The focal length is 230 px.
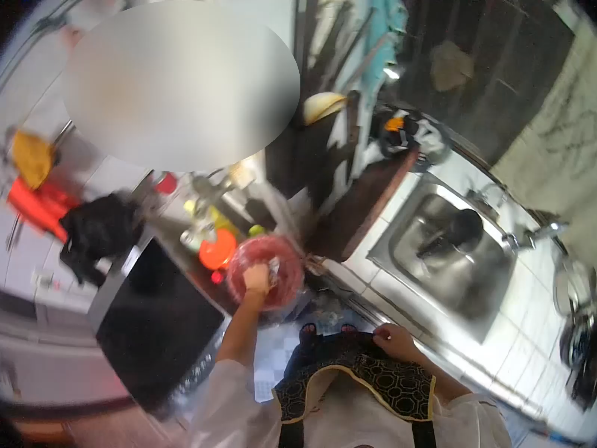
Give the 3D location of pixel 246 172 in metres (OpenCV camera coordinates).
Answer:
(-0.075, -0.073, 0.317)

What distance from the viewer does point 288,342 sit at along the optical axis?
1.27 meters

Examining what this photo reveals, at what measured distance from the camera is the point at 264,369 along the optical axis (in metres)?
1.21

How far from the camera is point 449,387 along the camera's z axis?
0.29 metres

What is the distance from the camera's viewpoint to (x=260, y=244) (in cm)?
69.6

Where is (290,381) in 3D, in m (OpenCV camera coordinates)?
(-0.017, 0.264, 0.321)

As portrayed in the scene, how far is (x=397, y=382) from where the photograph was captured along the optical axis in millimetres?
266

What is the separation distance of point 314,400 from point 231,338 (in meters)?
0.23

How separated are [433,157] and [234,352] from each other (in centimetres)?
80.4

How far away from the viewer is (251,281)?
586 millimetres

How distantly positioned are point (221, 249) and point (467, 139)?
1018 millimetres

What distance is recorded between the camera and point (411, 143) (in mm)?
678

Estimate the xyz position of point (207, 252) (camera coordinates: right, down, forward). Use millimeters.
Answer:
(-303, 93, 719)

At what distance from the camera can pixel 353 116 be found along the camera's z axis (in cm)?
41.1

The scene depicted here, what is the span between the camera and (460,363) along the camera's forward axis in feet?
1.58
